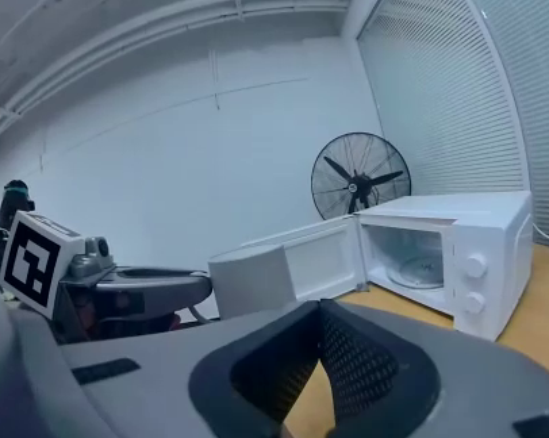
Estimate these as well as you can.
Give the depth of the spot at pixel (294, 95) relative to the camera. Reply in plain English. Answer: The estimated depth of the spot at pixel (294, 95) from the camera is 1.67 meters.
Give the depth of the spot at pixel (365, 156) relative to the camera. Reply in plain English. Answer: The estimated depth of the spot at pixel (365, 156) from the camera is 1.28 meters.
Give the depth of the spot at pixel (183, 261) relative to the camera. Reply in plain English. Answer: The estimated depth of the spot at pixel (183, 261) from the camera is 1.87 meters.
